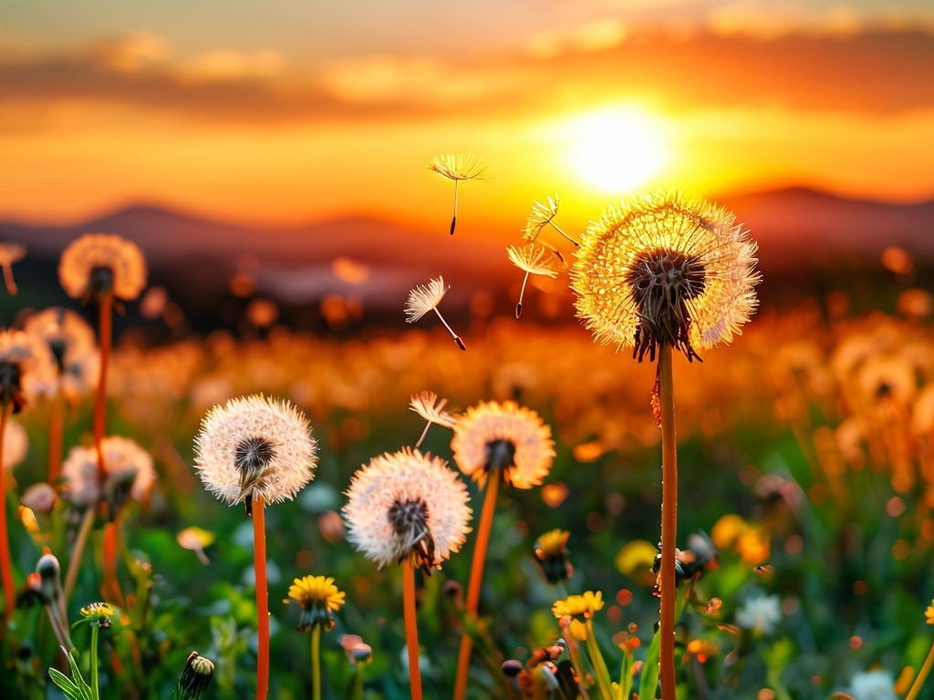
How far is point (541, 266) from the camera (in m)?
0.319
